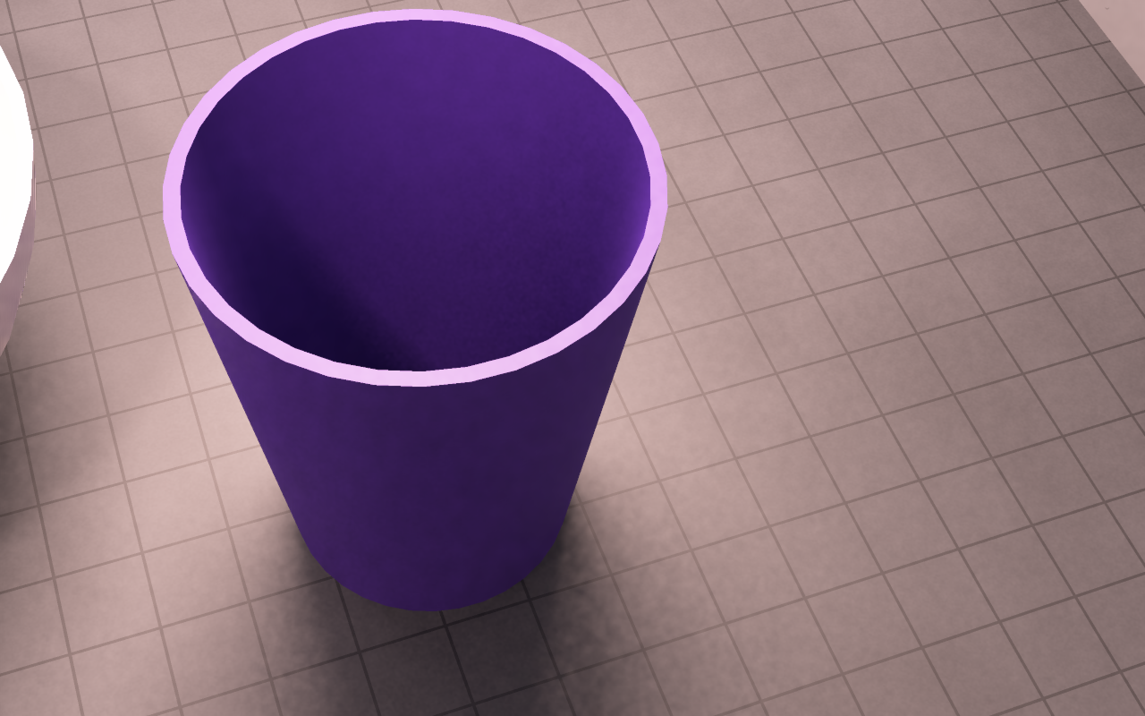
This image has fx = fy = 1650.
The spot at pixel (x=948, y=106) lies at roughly 0.454m from the camera.
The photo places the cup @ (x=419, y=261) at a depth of 0.360m.
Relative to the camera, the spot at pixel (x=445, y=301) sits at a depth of 0.369m.
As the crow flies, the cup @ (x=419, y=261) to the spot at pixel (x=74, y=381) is 0.092m.
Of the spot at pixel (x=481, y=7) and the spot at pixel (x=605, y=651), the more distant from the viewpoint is the spot at pixel (x=481, y=7).
